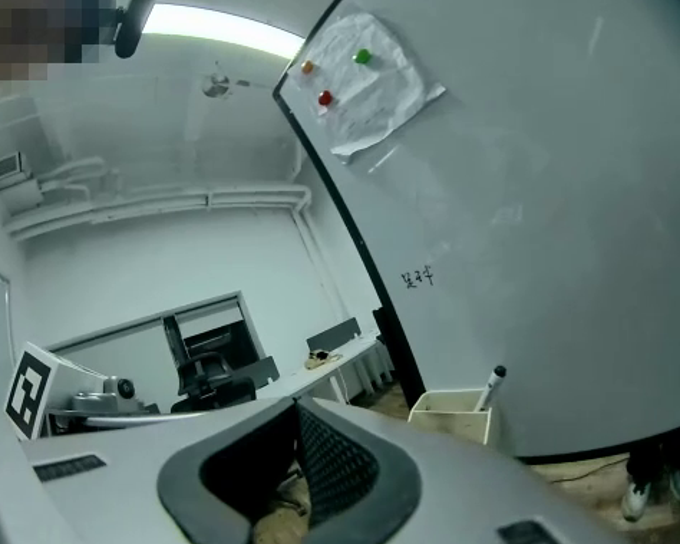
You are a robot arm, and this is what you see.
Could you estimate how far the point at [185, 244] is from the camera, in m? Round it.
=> ~2.0m
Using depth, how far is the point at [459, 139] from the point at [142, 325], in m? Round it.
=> ~2.5m
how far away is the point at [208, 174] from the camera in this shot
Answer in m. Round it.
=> ~2.4m
